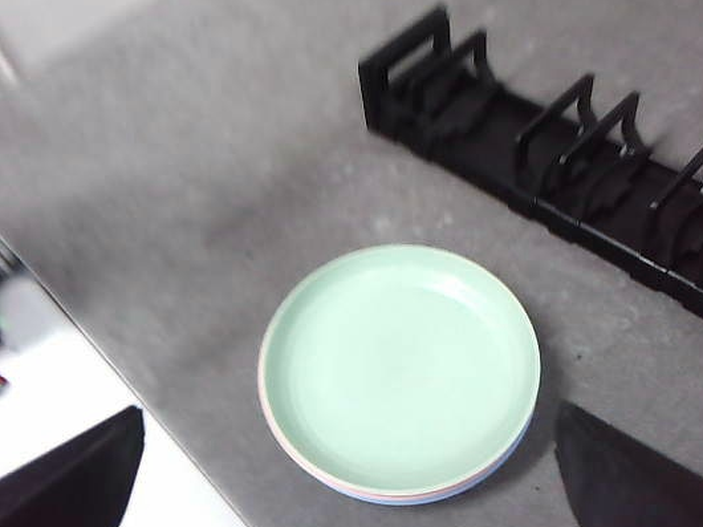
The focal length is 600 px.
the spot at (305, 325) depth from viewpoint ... 48 cm.
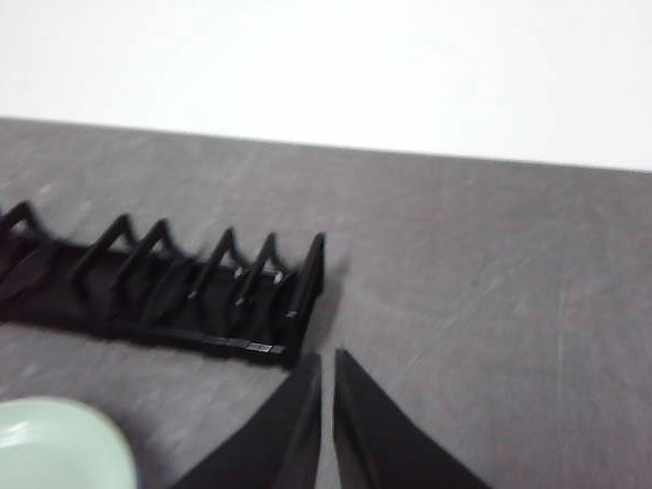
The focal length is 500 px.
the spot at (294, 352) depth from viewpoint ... 46 cm.
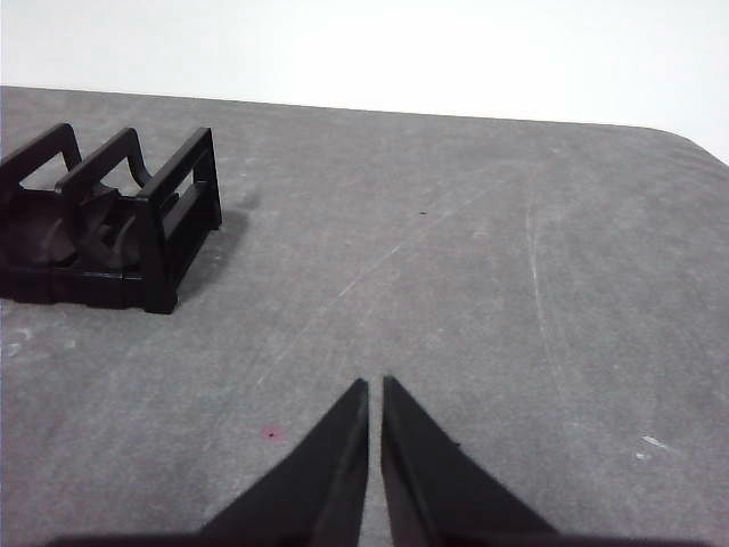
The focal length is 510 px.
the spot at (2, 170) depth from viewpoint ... 30 cm.
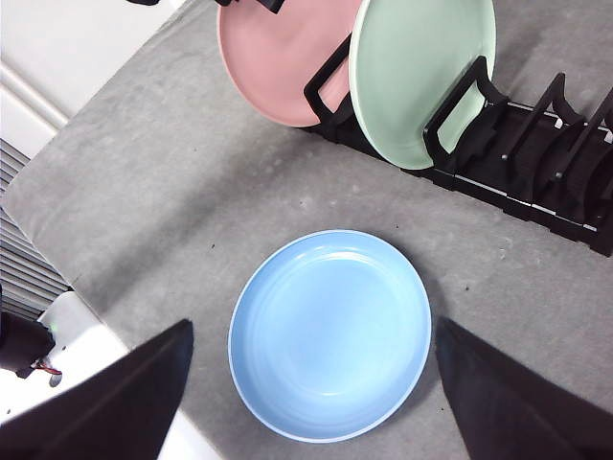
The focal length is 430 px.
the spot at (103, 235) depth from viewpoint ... 62 cm.
